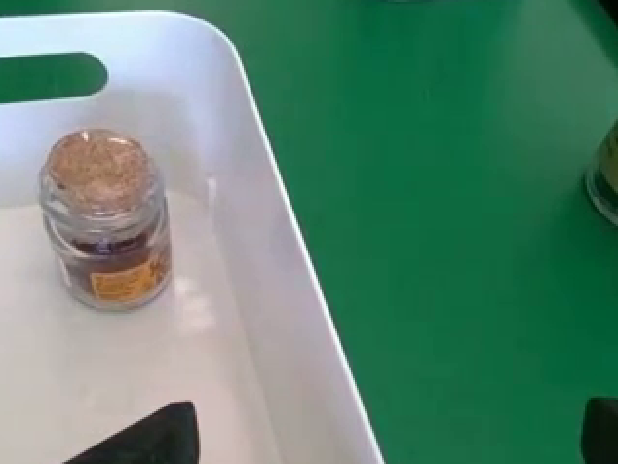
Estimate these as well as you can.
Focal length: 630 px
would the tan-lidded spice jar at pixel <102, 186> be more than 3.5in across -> No.
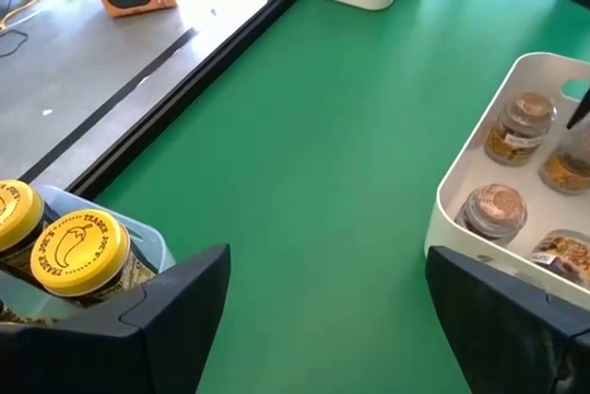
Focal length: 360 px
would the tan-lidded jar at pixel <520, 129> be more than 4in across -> No.
